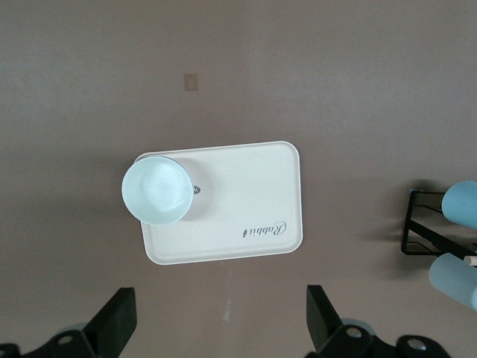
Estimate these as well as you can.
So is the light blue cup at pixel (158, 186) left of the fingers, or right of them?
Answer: Confirmed: left.
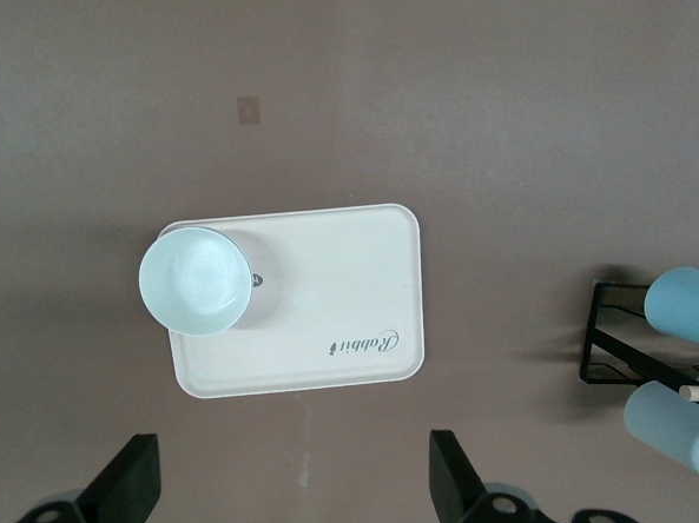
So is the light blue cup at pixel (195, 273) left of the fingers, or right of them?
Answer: Confirmed: left.
